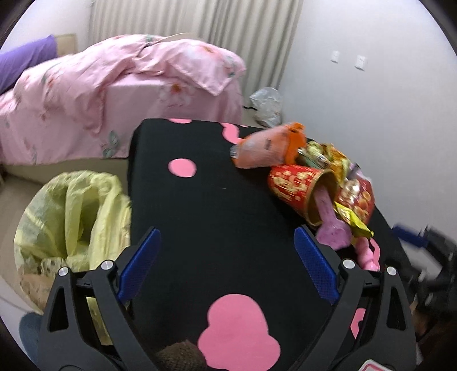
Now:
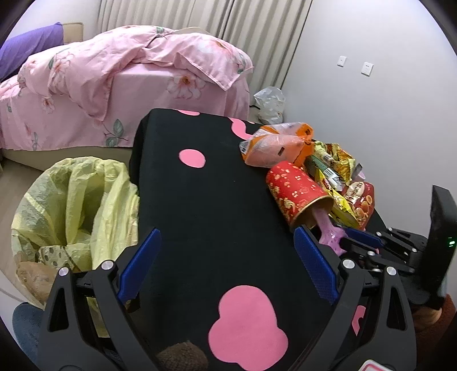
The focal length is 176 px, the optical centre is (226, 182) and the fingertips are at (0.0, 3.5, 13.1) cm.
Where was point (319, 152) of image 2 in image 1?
[312, 153]
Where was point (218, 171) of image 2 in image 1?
[209, 179]
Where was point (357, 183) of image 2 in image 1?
[352, 182]
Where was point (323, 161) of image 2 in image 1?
[316, 162]
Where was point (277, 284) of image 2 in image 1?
[268, 290]
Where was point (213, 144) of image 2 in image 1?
[204, 151]
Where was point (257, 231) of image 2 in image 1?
[247, 238]
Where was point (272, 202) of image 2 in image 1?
[264, 208]
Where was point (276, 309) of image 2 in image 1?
[267, 316]
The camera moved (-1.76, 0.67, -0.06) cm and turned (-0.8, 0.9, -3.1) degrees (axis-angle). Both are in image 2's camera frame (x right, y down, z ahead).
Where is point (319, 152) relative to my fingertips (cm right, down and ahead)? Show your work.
Match in image 1: (312, 153)
Lens distortion: too large to triangulate
Depth by eye ≈ 29.7 cm
Right of the camera ≈ 17.7 cm
Down from the camera ≈ -5.7 cm
Offset = (right, down, depth) − fingertips = (17.7, -5.7, 29.7) − (0.0, 3.5, 13.1) = (17.7, -9.2, 16.6) cm
Between the fingers? no
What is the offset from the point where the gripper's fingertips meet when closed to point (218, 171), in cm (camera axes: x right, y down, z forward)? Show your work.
Match in image 1: (209, 179)
Lens distortion: small
Without the rotation = (209, 179) rotated by (0.8, -0.9, 3.1) degrees = (206, 176)
Shift in x = 206 − 218 = -12 px
Pixels from centre = 206 − 226 = -20 px
Depth = (focal length × move right − pixels from centre × move ahead) / shift = (176 × (-1.76) − (-20) × (-0.06)) / (-12) = (-309.76 − 1.2) / (-12) = -310.96 / (-12) = 25.9 cm
Right of the camera = (x − centre x) × depth / focal length = (218 − 226) × 25.9 / 176 = -1.2 cm
Down from the camera = (y − centre y) × depth / focal length = (171 − 182) × 25.9 / 176 = -1.6 cm
Offset = (right, down, depth) − fingertips = (-1.2, -1.6, 25.9) − (0.0, 3.5, 13.1) = (-1.2, -5.1, 12.8) cm
Between the fingers? no
